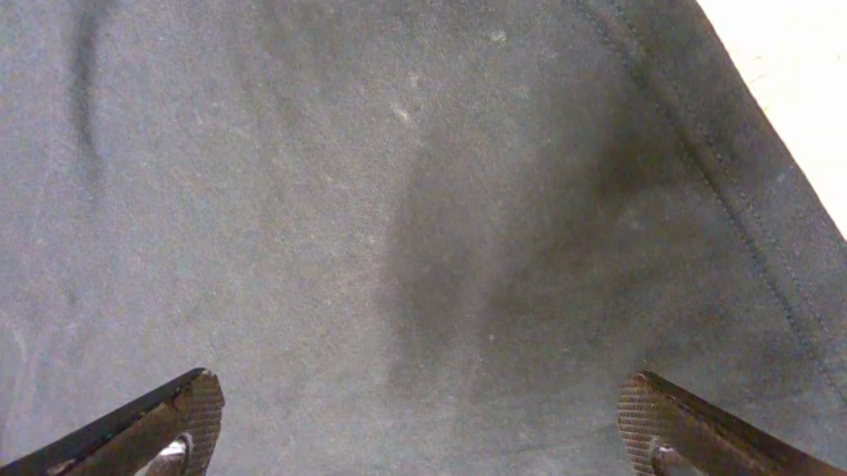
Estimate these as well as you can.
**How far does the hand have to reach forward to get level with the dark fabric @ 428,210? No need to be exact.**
about 8 cm

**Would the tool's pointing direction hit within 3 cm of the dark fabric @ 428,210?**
yes

